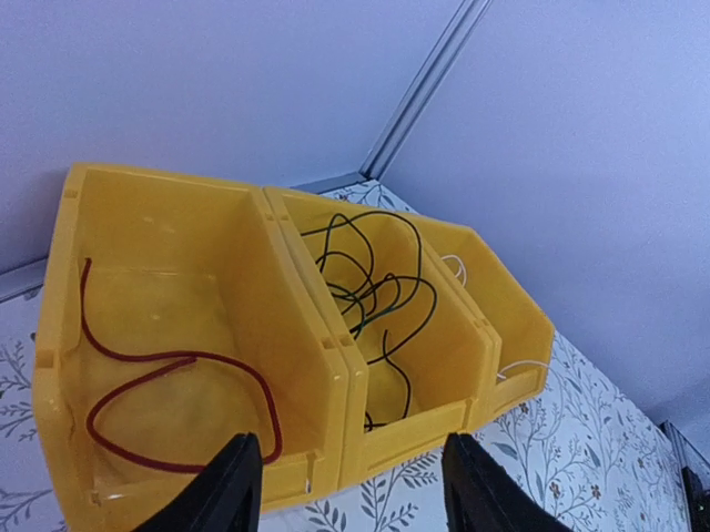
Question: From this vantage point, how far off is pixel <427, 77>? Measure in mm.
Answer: I'd say 531 mm.

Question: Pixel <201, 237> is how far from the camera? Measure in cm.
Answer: Maybe 22.8 cm.

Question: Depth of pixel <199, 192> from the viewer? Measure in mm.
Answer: Approximately 206 mm.

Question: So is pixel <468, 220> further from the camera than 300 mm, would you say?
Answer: yes

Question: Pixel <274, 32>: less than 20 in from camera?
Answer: yes

